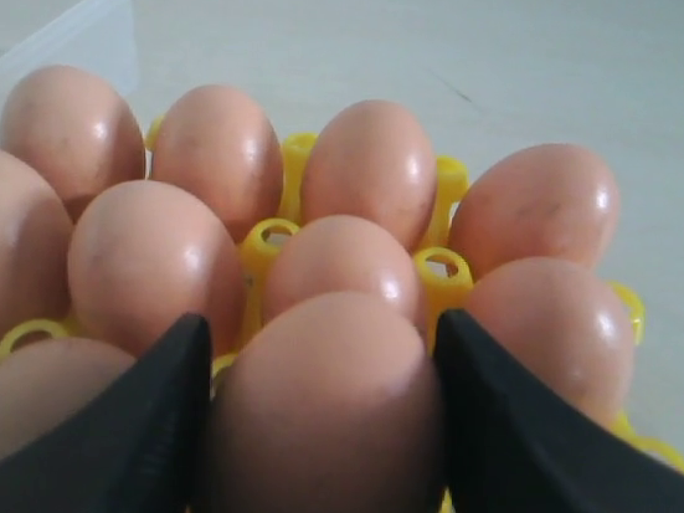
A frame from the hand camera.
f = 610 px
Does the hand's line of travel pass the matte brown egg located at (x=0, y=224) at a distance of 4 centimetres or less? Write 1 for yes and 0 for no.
0
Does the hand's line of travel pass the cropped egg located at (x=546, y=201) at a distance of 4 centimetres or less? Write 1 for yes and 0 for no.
0
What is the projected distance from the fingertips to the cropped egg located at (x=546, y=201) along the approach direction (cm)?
6.1 centimetres
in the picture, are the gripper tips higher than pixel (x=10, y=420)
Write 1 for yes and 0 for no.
1
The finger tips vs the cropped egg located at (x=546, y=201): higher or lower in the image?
lower
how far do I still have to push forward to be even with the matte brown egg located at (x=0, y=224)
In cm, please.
3.9 centimetres
